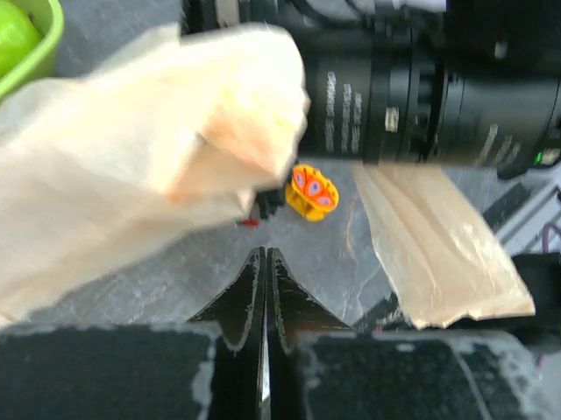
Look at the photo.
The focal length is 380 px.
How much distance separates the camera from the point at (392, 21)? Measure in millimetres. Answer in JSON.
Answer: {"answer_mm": 140}
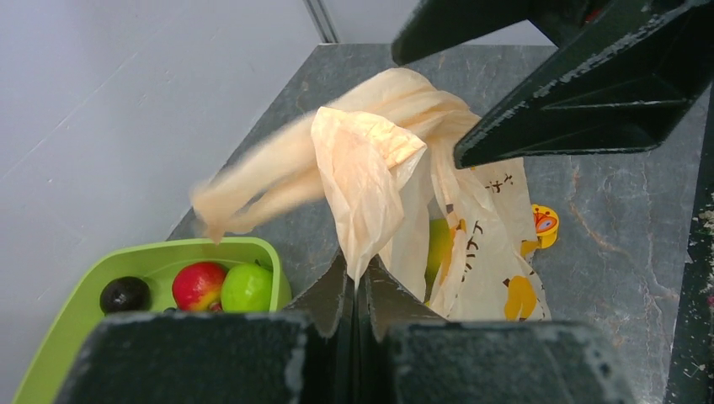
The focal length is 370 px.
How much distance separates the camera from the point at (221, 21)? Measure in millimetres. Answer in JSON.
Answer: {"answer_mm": 645}
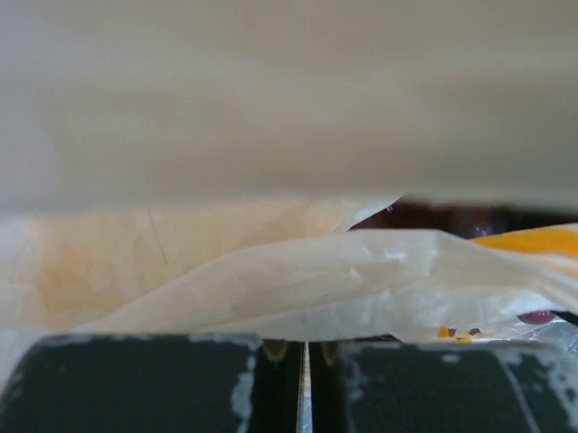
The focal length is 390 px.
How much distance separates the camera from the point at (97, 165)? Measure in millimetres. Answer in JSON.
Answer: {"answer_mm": 181}
